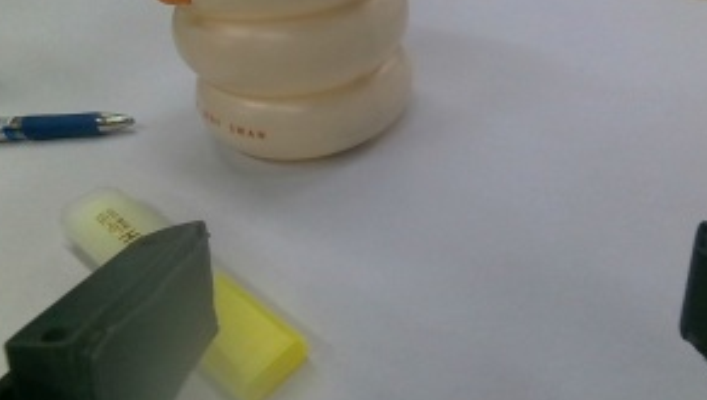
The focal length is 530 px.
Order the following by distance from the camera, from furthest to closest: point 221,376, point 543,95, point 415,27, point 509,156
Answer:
point 415,27 → point 543,95 → point 509,156 → point 221,376

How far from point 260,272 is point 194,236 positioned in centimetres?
10.4

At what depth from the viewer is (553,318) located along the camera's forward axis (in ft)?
0.52

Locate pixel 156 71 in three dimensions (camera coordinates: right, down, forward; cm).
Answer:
(-11.7, -7.7, 32.8)

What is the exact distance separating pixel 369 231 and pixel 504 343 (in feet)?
0.22

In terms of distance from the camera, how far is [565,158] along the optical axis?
0.22 metres

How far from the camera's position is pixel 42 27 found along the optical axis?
16.04 inches

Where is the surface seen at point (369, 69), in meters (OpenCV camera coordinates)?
(0.007, -0.054, 0.217)

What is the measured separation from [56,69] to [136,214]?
0.20m

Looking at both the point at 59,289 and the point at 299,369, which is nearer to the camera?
the point at 299,369

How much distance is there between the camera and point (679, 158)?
0.21m

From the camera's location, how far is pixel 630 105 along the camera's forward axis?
0.795 ft

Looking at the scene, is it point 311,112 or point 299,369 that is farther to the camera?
point 311,112

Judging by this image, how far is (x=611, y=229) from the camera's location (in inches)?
7.27

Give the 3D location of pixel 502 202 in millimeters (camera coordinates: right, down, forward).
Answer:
(59, 1, 203)

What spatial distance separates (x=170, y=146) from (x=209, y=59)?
0.07 m

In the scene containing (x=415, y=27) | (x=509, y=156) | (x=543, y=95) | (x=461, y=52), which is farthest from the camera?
(x=415, y=27)

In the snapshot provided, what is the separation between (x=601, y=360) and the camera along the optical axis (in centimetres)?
14.7

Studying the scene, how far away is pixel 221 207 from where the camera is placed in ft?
0.73

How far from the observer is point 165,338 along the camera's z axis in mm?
76

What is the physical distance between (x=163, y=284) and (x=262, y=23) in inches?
5.62

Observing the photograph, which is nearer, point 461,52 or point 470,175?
point 470,175

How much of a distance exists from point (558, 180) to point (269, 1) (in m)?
0.13
